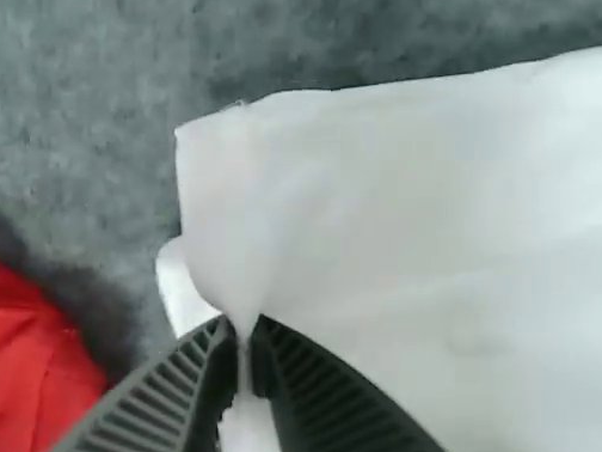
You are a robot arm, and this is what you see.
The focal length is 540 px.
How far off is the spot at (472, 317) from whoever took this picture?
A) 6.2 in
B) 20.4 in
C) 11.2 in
A)

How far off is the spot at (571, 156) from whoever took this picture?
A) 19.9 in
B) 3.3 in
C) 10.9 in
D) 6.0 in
D)

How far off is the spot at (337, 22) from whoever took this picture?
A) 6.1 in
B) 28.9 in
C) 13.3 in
A)

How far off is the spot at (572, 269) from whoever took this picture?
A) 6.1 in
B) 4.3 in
A)

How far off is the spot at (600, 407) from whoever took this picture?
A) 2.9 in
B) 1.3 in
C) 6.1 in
C)

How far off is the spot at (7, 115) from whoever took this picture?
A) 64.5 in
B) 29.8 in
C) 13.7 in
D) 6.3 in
D)

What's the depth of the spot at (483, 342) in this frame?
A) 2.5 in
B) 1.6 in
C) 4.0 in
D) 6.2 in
D)

